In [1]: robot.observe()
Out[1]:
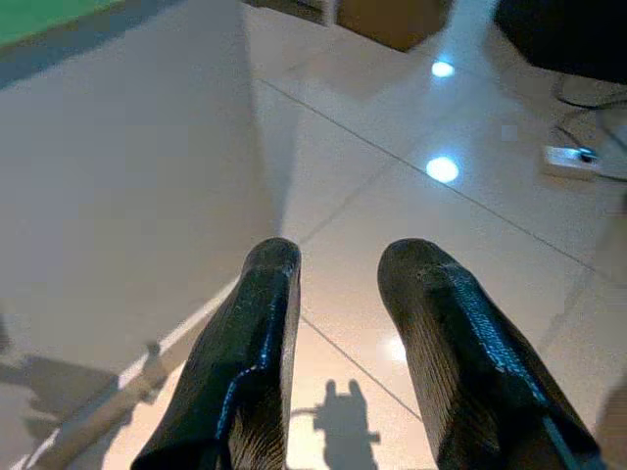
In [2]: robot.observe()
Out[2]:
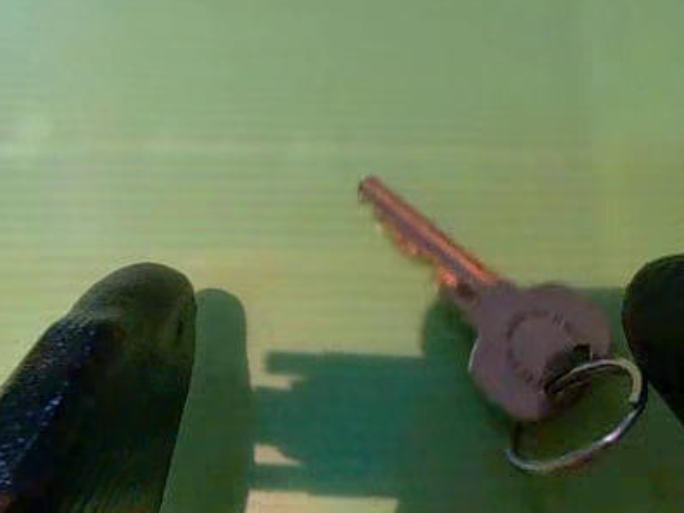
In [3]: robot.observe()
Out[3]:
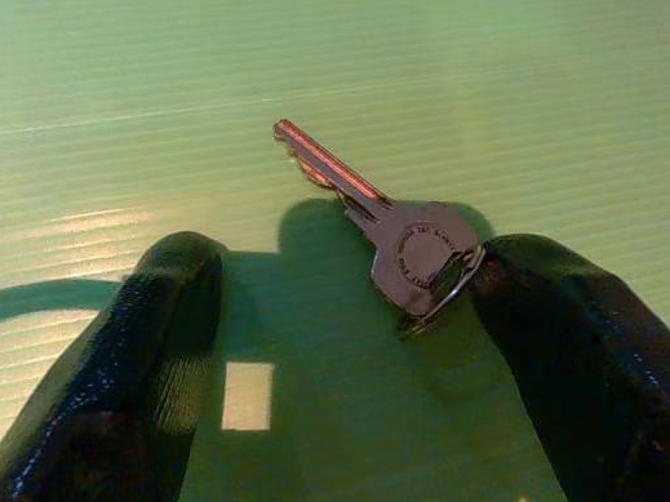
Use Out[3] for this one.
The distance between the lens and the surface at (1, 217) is 0.107 metres.
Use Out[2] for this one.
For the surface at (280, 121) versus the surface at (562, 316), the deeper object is the surface at (280, 121).
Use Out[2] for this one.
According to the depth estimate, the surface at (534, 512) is 0.103 metres from the camera.
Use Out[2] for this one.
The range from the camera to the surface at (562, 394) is 0.100 metres.
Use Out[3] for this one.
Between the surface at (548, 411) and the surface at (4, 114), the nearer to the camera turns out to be the surface at (548, 411).
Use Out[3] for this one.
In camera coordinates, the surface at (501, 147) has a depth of 0.129 metres.
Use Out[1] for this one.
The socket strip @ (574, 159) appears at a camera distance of 1.003 metres.
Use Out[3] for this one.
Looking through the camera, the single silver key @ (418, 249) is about 0.106 metres away.
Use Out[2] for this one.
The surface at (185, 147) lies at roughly 0.134 metres from the camera.
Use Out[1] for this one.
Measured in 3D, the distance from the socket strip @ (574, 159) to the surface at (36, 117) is 1.123 metres.
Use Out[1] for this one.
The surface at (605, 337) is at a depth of 0.790 metres.
